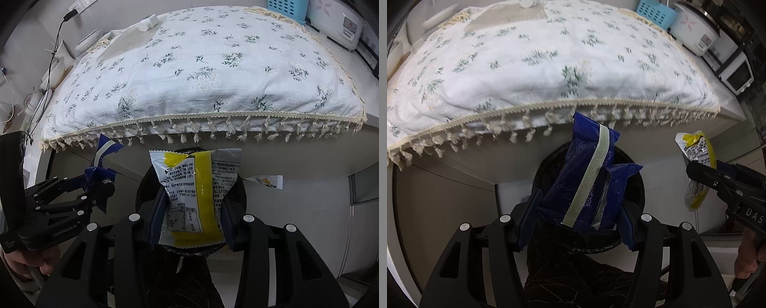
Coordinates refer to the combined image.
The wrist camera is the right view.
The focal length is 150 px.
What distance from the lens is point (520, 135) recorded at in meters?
0.236

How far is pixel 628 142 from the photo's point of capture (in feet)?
1.599

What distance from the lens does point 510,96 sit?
14.1 cm

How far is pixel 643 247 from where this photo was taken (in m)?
0.054

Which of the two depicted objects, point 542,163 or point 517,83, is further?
point 542,163

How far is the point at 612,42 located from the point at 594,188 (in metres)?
0.242

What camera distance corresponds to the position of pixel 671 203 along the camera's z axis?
104.2cm

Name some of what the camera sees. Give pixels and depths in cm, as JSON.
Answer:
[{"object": "black-lined bin", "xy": [635, 189], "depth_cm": 36.4}, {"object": "blue wrapper", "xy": [588, 175], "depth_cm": 9.7}, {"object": "floral tablecloth", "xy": [553, 59], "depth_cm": 14.6}]

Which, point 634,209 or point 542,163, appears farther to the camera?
point 542,163

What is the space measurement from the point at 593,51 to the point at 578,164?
16.9 centimetres

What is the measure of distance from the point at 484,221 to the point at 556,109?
0.637 m

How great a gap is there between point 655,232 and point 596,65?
17.7 cm

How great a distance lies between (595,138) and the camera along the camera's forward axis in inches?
4.18

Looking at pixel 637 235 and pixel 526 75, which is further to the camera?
pixel 526 75

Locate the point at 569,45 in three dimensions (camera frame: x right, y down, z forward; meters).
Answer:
(-0.009, -0.157, 0.164)

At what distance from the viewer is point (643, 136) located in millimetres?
464

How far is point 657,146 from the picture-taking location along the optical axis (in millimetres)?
652

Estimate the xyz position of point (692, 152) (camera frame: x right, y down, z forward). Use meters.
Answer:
(0.119, -0.004, 0.113)
